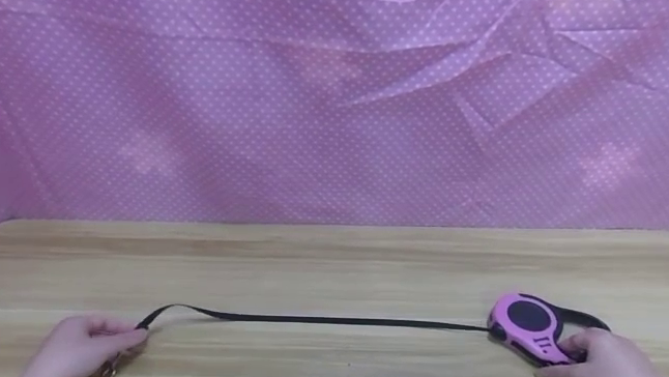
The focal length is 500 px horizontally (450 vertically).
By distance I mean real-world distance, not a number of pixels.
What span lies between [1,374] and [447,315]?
49.4 cm

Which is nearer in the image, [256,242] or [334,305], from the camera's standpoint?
[334,305]

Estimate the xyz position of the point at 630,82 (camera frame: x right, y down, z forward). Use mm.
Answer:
(349, -136, 610)

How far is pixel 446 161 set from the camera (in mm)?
667

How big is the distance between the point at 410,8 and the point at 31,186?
551mm

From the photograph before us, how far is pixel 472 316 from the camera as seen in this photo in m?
0.572

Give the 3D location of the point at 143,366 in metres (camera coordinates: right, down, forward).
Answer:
(-0.202, 0.209, 0.505)

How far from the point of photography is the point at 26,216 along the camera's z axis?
0.709 m

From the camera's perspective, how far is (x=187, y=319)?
0.559 m

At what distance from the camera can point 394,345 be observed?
53.9 centimetres

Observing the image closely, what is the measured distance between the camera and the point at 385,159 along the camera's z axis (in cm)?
66.1

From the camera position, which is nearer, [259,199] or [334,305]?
[334,305]

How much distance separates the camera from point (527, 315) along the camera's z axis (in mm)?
552

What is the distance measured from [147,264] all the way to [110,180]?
0.141 meters

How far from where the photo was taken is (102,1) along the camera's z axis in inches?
20.75

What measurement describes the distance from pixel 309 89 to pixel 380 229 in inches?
10.05

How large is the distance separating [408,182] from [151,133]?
341 millimetres

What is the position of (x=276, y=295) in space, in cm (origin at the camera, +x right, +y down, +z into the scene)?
(-7.0, 14.4, 58.8)

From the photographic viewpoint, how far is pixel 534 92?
2.013 ft

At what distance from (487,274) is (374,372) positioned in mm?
225
